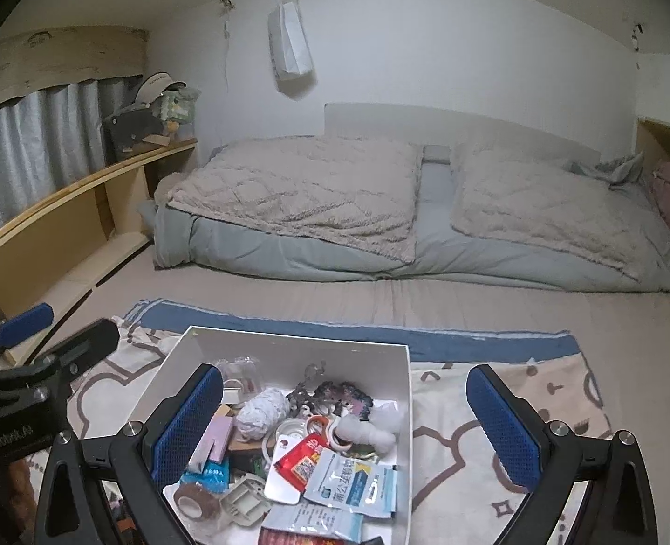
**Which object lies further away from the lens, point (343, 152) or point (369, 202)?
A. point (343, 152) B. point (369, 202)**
A

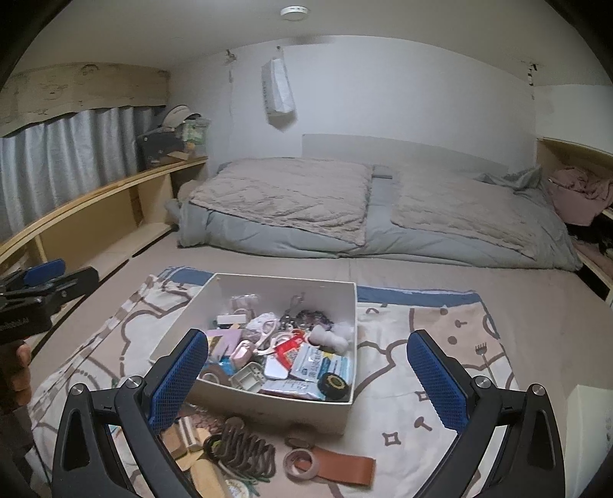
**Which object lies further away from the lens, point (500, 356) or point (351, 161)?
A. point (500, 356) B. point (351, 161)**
B

